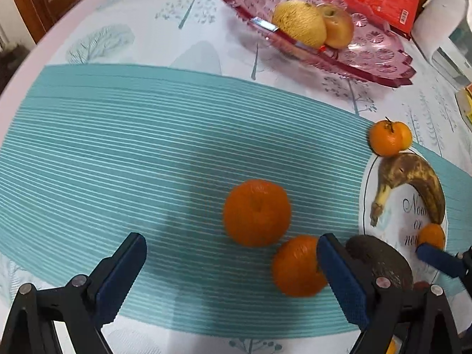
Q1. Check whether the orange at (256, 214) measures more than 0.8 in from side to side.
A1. Yes

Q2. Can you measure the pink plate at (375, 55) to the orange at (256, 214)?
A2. Roughly 11.1 in.

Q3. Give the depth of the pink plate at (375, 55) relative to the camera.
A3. Looks like 8.7 in.

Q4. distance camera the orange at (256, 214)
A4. Estimated at 5.1 in.

